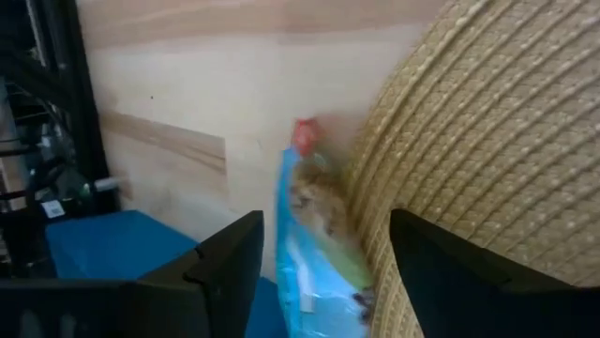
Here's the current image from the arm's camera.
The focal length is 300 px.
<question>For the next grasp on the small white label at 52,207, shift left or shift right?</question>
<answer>left</answer>
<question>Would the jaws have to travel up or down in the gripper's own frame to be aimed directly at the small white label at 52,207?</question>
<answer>down</answer>
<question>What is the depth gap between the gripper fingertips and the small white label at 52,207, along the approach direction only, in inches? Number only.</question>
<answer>7.2</answer>
